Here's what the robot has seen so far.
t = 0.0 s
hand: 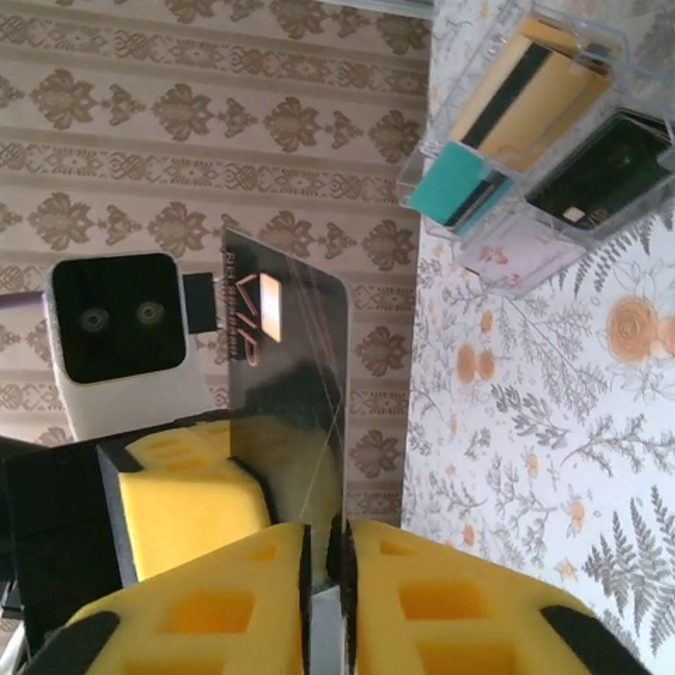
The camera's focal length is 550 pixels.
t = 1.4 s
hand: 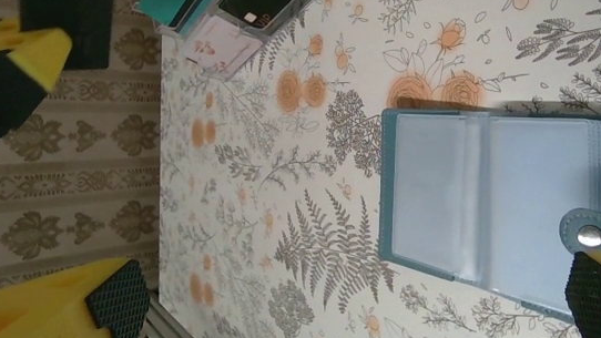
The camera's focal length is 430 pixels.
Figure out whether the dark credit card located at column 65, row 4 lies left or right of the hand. Left.
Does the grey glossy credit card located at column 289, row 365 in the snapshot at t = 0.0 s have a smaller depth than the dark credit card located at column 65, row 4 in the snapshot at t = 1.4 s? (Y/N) Y.
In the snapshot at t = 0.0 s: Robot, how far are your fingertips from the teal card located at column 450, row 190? 35.6 centimeters.
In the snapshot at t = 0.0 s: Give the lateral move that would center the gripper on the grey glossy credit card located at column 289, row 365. 0.7 centimeters left.
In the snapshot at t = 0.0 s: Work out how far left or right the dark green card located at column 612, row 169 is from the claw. 16.0 centimeters right.
